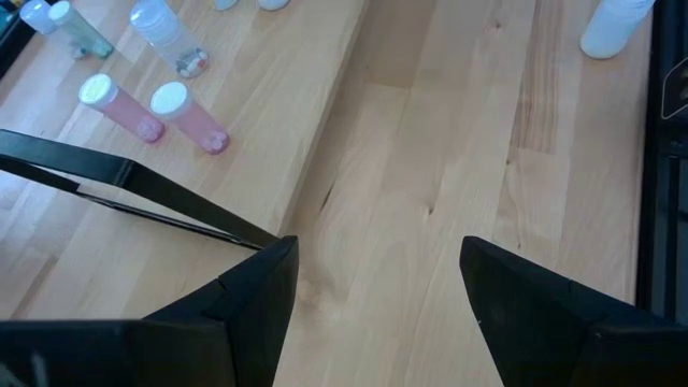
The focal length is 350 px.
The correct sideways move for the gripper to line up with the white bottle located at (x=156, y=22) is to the left.
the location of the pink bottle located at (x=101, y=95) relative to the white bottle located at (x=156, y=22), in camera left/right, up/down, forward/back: 27 millimeters to the left, 65 millimeters down and 24 millimeters back
